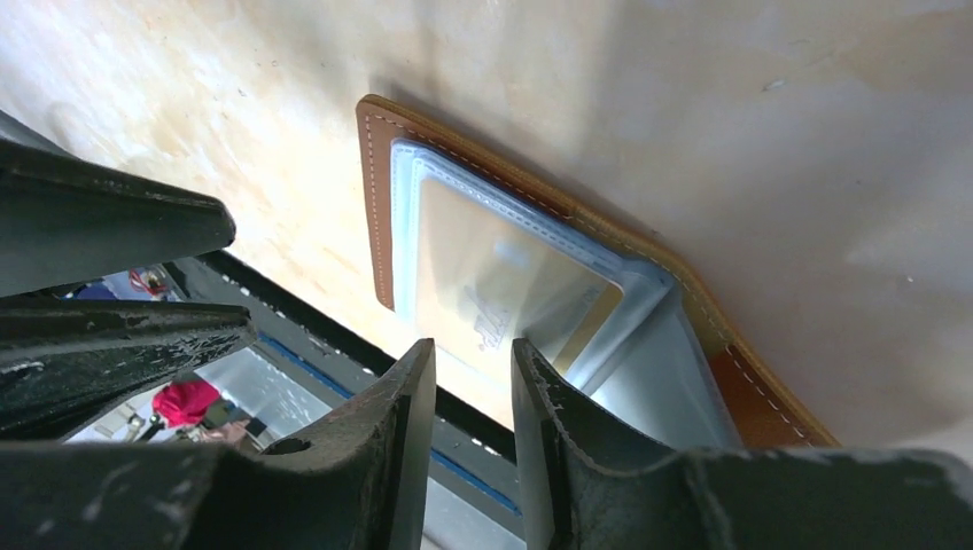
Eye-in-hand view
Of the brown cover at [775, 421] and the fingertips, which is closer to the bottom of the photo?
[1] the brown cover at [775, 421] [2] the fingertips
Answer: 1
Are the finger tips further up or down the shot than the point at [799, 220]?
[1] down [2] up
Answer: 1
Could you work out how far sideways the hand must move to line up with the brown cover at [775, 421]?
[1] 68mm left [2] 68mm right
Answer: 2
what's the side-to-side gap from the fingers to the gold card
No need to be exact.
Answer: 9mm right.
